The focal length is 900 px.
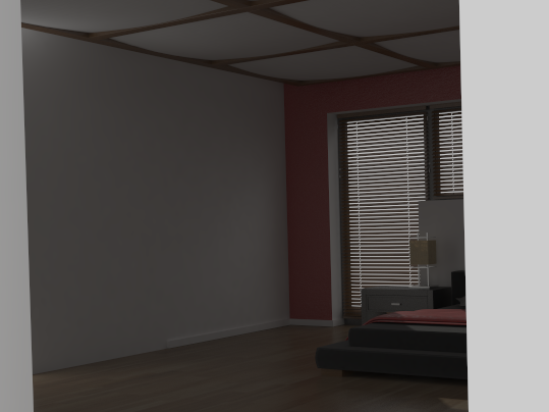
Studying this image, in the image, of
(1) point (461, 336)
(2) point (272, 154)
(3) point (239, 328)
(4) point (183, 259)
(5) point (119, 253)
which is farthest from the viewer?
(2) point (272, 154)

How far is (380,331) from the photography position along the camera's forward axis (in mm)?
5902

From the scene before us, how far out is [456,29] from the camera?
6435mm

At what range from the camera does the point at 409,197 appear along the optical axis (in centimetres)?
868

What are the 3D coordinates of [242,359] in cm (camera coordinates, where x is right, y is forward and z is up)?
(-24, 682, -117)

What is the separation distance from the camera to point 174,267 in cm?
770

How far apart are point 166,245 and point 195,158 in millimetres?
856

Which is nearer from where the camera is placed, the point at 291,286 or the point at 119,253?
the point at 119,253

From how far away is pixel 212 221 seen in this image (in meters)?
8.15

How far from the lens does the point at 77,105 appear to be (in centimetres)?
684

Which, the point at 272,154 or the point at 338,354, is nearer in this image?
the point at 338,354

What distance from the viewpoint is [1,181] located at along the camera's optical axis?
2.13 meters

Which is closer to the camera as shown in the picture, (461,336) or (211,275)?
(461,336)

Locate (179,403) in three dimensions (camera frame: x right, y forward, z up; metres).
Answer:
(-0.55, 5.16, -1.14)

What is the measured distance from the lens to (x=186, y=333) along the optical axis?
7.80 meters

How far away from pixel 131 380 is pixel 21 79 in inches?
161

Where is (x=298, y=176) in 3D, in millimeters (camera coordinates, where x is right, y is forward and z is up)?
(246, 9101, 290)

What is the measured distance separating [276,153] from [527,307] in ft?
25.6

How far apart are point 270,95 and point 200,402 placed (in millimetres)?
4444

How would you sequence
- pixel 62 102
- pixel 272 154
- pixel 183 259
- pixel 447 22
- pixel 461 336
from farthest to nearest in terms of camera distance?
pixel 272 154
pixel 183 259
pixel 62 102
pixel 447 22
pixel 461 336

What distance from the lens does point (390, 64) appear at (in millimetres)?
7771

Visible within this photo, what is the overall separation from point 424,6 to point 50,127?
2818 mm

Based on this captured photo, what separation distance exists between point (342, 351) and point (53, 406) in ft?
6.15
